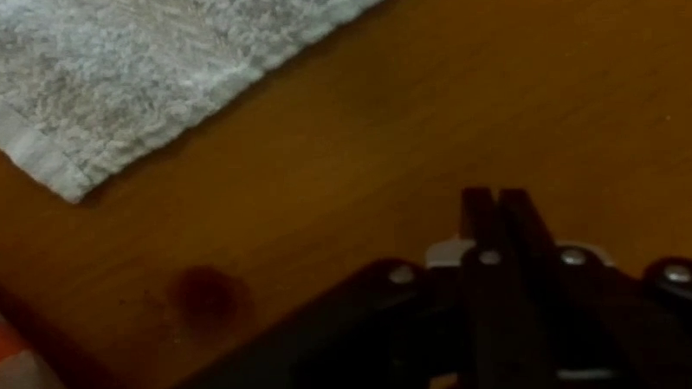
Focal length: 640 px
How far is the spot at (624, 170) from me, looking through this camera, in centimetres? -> 18.8 centimetres
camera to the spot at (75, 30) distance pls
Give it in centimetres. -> 16.4 centimetres
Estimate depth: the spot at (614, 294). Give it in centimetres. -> 10.7 centimetres
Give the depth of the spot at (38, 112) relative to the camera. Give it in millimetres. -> 178 millimetres
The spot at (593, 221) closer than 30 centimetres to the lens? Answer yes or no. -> Yes
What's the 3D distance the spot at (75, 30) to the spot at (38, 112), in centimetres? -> 2.8 centimetres
